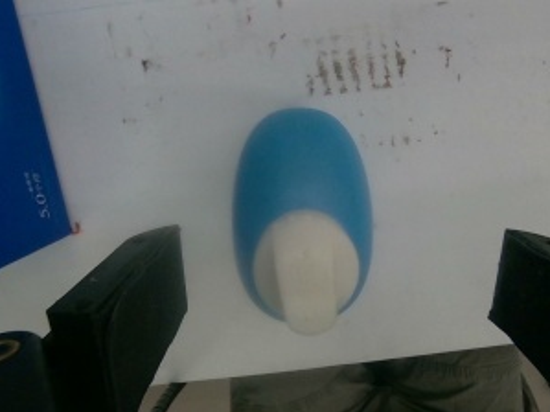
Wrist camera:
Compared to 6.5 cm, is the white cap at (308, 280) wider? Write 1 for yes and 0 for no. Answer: 0
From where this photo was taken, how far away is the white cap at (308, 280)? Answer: 5 in
